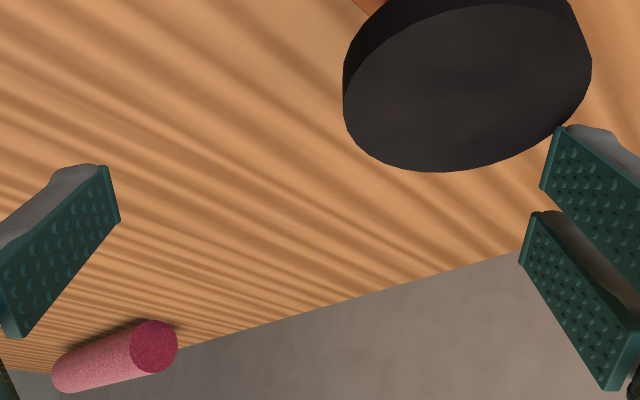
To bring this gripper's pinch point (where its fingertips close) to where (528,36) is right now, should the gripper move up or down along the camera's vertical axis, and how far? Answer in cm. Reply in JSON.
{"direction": "up", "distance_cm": 3.4}

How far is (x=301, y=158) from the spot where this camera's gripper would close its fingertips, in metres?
0.383

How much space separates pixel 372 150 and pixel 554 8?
5.7 centimetres

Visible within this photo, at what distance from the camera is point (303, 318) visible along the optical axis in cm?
333.9

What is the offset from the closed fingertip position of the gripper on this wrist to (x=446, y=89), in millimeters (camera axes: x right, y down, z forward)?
(30, -26, -20)

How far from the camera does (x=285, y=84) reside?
1.352 ft

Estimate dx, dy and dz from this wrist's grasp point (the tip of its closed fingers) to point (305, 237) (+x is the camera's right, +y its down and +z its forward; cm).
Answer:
(-2.3, 5.8, 55.5)

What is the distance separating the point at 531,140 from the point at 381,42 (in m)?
0.057

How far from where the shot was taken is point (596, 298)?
0.101 m

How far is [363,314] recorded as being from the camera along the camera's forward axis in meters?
2.949

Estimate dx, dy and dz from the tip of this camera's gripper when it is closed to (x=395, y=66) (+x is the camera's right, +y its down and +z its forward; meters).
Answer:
(0.016, -0.029, -0.026)

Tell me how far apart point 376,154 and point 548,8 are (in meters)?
0.057

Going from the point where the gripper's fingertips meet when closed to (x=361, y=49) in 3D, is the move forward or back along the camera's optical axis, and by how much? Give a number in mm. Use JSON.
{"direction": "back", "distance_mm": 24}

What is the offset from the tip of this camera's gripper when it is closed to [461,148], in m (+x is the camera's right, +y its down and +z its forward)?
(0.040, -0.014, 0.000)

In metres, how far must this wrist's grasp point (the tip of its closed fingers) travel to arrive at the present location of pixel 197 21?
0.281

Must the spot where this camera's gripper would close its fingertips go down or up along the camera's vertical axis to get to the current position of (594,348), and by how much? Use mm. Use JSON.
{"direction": "down", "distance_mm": 35}

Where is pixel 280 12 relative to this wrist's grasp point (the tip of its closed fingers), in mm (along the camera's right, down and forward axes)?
(-31, -142, 216)

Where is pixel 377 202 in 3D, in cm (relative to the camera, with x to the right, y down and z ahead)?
(7.5, 0.3, 59.3)

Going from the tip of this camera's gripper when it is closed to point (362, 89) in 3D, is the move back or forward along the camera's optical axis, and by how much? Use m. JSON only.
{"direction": "back", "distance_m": 0.020}

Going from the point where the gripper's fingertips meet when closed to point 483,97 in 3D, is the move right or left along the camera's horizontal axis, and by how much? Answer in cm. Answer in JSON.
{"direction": "right", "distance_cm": 4.0}
